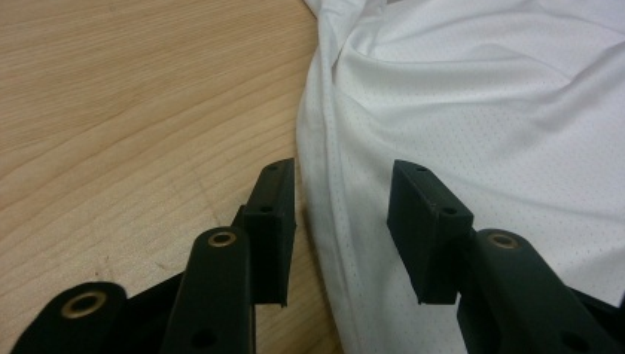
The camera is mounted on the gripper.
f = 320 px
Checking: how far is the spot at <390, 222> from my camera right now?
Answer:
About 95 mm
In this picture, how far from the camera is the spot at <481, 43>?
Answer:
About 157 mm
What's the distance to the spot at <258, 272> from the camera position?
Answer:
About 75 mm
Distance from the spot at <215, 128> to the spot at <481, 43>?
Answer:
About 133 mm
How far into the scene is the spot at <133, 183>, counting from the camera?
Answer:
About 118 mm
